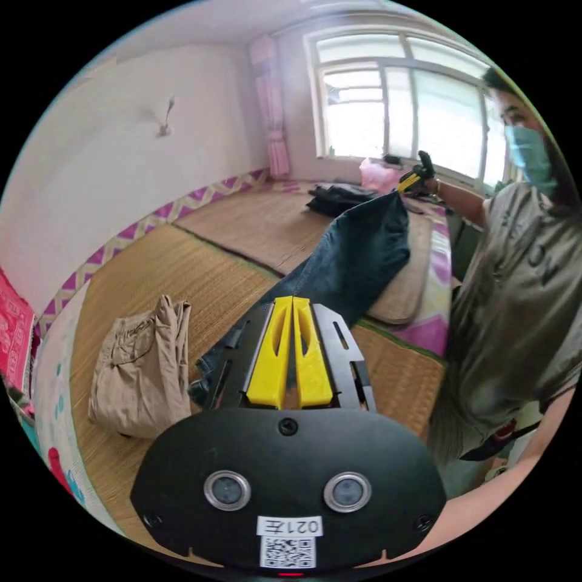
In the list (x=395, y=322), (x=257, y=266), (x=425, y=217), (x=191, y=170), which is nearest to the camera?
(x=395, y=322)

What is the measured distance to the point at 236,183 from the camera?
3025 mm

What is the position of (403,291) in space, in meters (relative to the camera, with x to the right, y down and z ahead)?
(0.602, -0.030, 0.819)

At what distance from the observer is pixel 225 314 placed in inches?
32.41

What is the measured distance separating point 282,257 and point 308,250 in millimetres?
189

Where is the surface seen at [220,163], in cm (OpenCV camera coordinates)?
(-142.3, -260.4, 255.9)

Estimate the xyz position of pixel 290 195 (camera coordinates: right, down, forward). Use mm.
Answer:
(-45, -1497, 2278)

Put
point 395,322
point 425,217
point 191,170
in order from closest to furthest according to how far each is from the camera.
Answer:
point 395,322, point 425,217, point 191,170

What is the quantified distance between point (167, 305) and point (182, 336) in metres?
0.26

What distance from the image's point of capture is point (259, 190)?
2821mm

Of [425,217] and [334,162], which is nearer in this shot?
[425,217]

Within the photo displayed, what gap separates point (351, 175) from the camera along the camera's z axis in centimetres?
252.5

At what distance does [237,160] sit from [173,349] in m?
3.75

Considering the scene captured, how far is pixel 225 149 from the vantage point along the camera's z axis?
96.10 inches

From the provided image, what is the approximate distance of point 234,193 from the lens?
302.5cm

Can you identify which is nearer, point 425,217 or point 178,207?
point 425,217

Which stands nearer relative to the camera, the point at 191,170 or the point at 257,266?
the point at 257,266

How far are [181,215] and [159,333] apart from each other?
2846mm

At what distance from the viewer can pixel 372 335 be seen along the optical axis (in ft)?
2.14

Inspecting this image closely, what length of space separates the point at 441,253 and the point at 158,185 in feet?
12.82

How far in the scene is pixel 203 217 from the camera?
209.3 centimetres

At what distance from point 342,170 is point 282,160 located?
131.0 centimetres

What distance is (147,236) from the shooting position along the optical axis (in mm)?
2094
